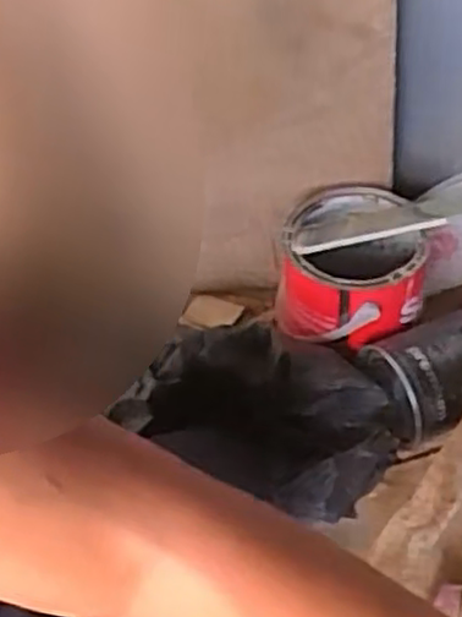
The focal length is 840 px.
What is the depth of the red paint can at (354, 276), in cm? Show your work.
Endpoints: (352, 184), (352, 348)
Actual size ≈ 17.3 cm
Size in pixels = 348 − 184 = 164 px
Depth = focal length × actual size / size in pixels = 840 × 17.3 / 164 = 88.6 cm
